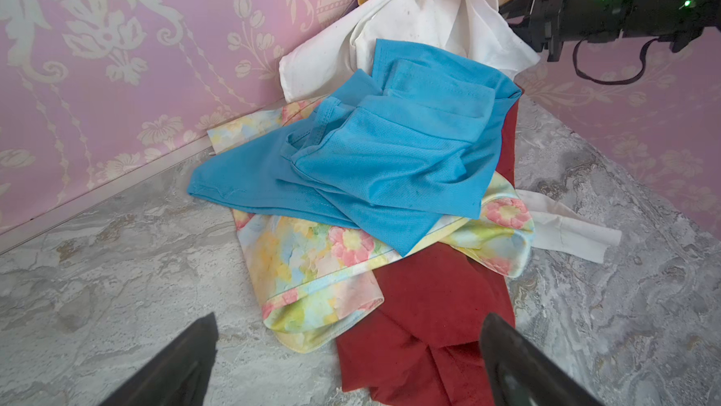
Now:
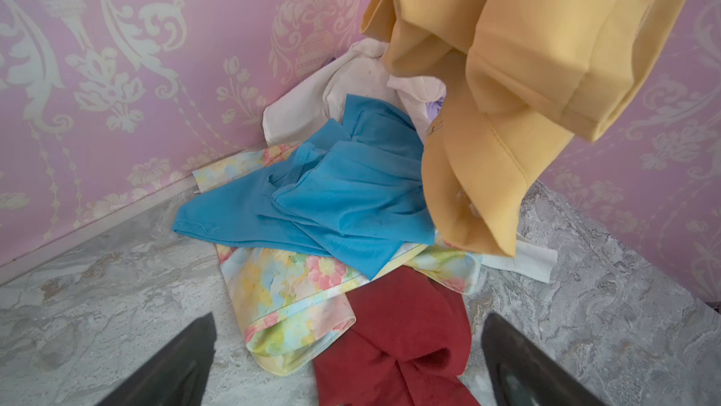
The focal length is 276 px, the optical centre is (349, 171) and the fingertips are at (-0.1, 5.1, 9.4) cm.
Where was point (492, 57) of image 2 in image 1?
out of view
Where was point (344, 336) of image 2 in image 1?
[371, 316]
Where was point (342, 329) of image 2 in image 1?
[368, 309]
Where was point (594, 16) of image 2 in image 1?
out of view
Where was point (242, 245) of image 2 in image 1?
[259, 211]
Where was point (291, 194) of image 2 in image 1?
[313, 157]
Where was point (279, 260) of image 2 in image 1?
[299, 231]
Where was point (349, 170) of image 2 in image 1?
[380, 130]
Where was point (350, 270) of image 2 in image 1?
[379, 245]
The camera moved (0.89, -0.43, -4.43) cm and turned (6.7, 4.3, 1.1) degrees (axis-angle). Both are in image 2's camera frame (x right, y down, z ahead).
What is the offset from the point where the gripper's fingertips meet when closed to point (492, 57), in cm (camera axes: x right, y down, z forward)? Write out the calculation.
Same point in image 1: out of view, so can't triangulate
Depth ≈ 13.0 cm
Right of the camera ≈ 6.8 cm
Down from the camera ≈ -5.0 cm
From the fingertips = (right, down, depth) - fingertips = (6.8, -5.0, 13.0) - (-0.1, 5.1, 9.4) = (6.9, -10.1, 3.6) cm
Is that point where the fingertips would close? no
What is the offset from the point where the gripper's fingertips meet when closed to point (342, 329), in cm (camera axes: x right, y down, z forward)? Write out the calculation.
Same point in image 1: (368, 309)
Lens distortion: small, but non-square pixels can throw off triangulation
Depth ≈ 28.8 cm
Right of the camera ≈ -0.7 cm
Down from the camera ≈ 15.4 cm
From the fingertips = (right, down, depth) - fingertips = (-0.7, 15.4, 28.8) - (-0.1, 5.1, 9.4) = (-0.6, 10.3, 19.4) cm
Is that point where the fingertips would close? no
